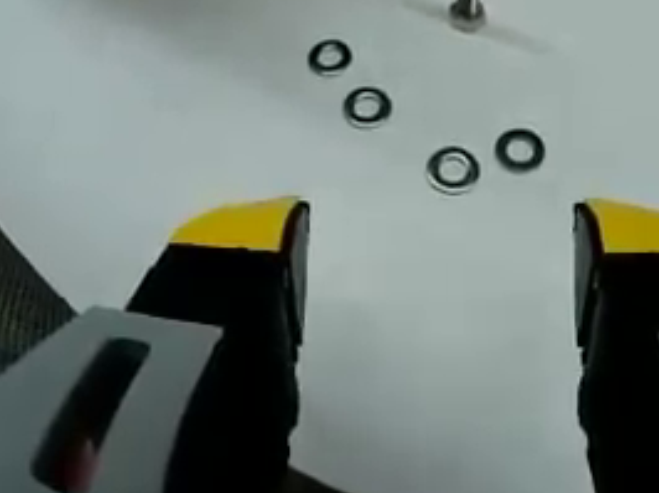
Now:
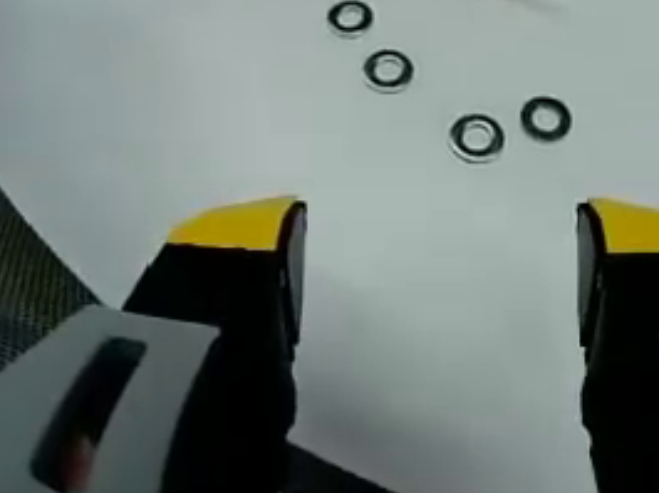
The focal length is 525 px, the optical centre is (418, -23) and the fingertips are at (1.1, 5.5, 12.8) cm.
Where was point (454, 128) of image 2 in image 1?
[430, 161]
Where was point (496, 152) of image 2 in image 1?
[472, 183]
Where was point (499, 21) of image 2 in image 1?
[474, 57]
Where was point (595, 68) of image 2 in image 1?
[572, 97]
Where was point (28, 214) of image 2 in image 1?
[22, 247]
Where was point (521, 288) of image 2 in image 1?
[504, 310]
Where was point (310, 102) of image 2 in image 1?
[291, 138]
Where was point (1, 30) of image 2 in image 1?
out of view
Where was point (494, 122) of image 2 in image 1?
[469, 154]
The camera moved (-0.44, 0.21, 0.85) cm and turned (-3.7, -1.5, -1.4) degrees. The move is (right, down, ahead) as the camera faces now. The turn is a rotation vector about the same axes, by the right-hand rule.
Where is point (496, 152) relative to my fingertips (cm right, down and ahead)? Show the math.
Same point in image 1: (472, 183)
Lens distortion: small
Without the rotation = (472, 183) rotated by (3.7, 1.5, 1.4) degrees = (480, 147)
Disparity in x = 480 − 496 = -16 px
Pixels from centre = 480 − 418 = 62 px
Depth = (focal length × move right − pixels from centre × move ahead) ÷ disparity = (525 × (-0.44) − 62 × 0.85) ÷ (-16) = (-231 − 52.7) ÷ (-16) = -283.7 ÷ (-16) = 17.7 cm
Right of the camera ≈ 2.8 cm
Down from the camera ≈ 6.2 cm
From the fingertips = (right, down, depth) − fingertips = (2.8, 6.2, 17.7) − (1.1, 5.5, 12.8) = (1.7, 0.7, 4.9) cm
Between the fingers? no
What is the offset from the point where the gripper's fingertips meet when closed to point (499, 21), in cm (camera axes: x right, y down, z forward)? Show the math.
Same point in image 1: (474, 57)
Lens distortion: small
Without the rotation = (474, 57) rotated by (3.7, 1.5, 1.4) degrees = (486, 24)
Disparity in x = 486 − 499 = -13 px
Pixels from centre = 486 − 418 = 68 px
Depth = (focal length × move right − pixels from centre × move ahead) ÷ disparity = (525 × (-0.44) − 68 × 0.85) ÷ (-13) = (-231 − 57.8) ÷ (-13) = -288.8 ÷ (-13) = 22.2 cm
Right of the camera = (x − centre x) × depth ÷ focal length = (499 − 418) × 22.2 ÷ 525 = 3.4 cm
Down from the camera = (y − centre y) × depth ÷ focal length = (21 − (-23)) × 22.2 ÷ 525 = 1.9 cm
From the fingertips = (right, down, depth) − fingertips = (3.4, 1.9, 22.2) − (1.1, 5.5, 12.8) = (2.3, -3.6, 9.4) cm
Between the fingers? no
